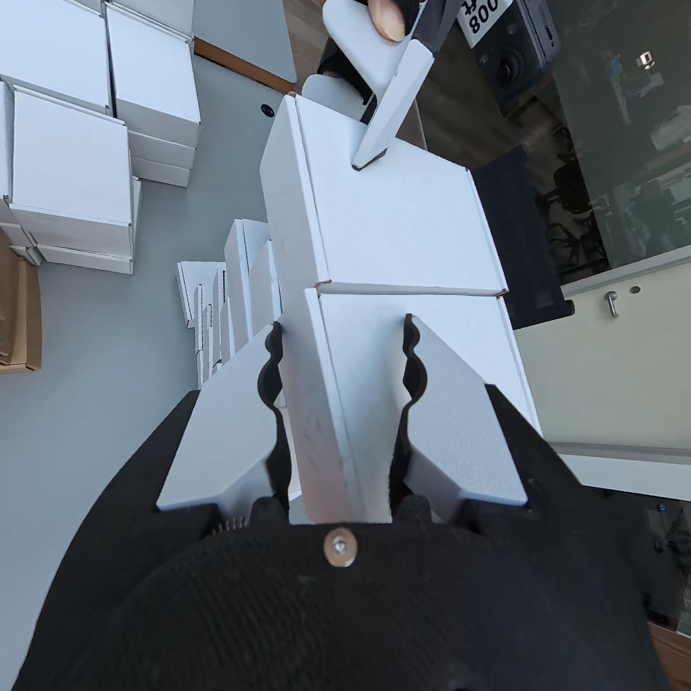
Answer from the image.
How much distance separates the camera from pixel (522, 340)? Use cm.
About 201.1 centimetres.
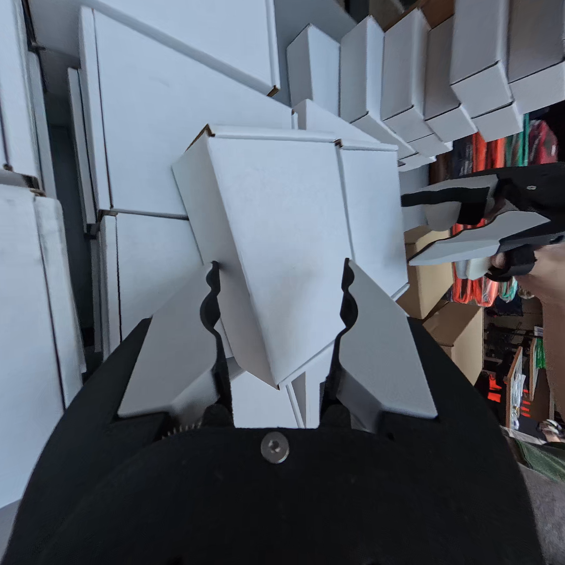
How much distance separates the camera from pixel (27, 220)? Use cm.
About 7.8 centimetres.
